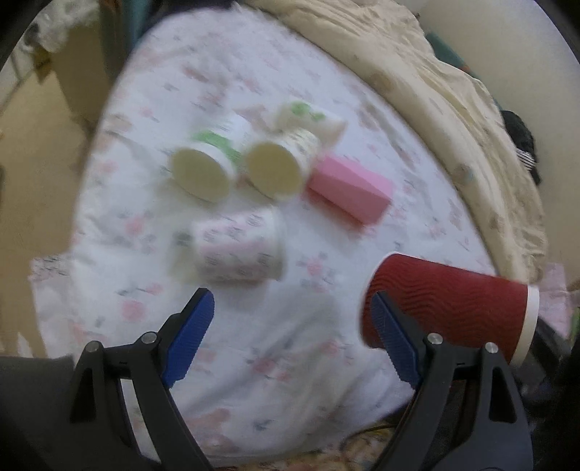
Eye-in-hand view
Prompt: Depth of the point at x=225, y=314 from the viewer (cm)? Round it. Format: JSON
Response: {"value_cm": 19}

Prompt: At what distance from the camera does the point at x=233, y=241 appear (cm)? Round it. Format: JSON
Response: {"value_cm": 17}

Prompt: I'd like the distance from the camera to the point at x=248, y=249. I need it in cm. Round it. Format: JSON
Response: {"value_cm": 17}

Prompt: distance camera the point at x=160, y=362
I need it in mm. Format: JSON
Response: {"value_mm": 61}

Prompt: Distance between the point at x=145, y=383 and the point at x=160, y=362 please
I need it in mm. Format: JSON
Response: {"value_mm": 13}

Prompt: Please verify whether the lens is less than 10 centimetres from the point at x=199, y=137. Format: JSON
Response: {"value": false}

